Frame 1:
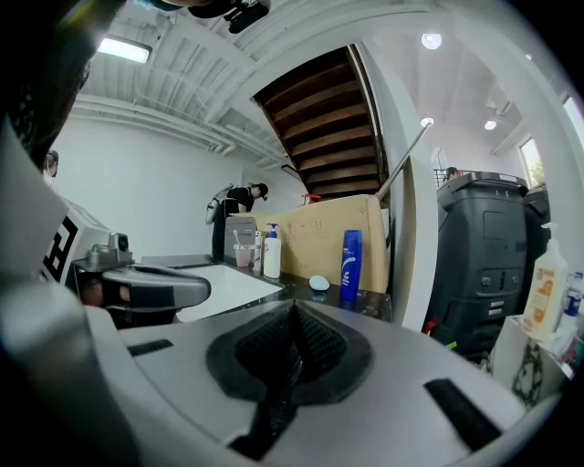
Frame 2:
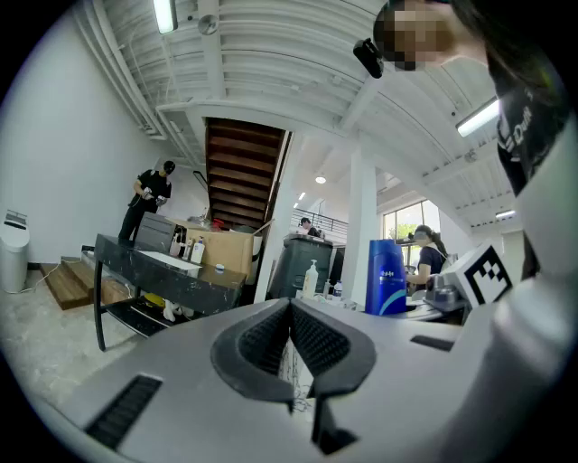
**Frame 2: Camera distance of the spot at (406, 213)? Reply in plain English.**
It's 3.26 m away.

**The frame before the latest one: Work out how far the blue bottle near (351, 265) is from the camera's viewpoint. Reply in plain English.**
About 0.32 m from the camera.

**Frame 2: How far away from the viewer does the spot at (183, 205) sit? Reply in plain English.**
It's about 3.20 m away.

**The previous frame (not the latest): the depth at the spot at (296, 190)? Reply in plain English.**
Roughly 3.63 m.

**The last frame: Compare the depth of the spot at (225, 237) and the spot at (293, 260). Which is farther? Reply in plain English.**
the spot at (293, 260)

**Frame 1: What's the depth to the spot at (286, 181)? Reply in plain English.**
I'd estimate 3.69 m.

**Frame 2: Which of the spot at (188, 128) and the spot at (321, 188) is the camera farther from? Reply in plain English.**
The spot at (321, 188) is the farther one.

